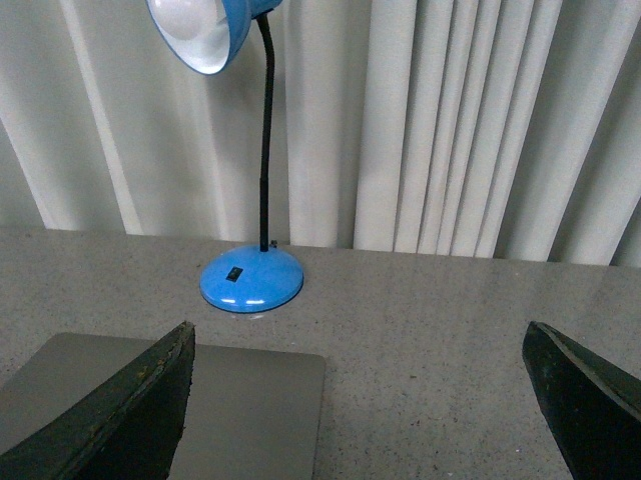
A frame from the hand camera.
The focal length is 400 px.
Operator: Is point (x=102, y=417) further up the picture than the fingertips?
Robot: No.
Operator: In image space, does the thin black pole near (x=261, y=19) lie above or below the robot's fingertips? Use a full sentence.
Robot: The thin black pole near (x=261, y=19) appears above the robot's fingertips in the image.
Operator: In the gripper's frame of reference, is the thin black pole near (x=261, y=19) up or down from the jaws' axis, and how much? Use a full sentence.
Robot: The up/down move of the end effector in its own frame that lines it up with the thin black pole near (x=261, y=19) is 6.7 cm up.
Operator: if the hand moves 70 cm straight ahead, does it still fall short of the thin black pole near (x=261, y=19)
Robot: No
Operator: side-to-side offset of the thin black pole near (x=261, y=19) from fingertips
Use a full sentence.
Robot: The side-to-side move that centers the gripper on the thin black pole near (x=261, y=19) is 7.2 cm to the left.
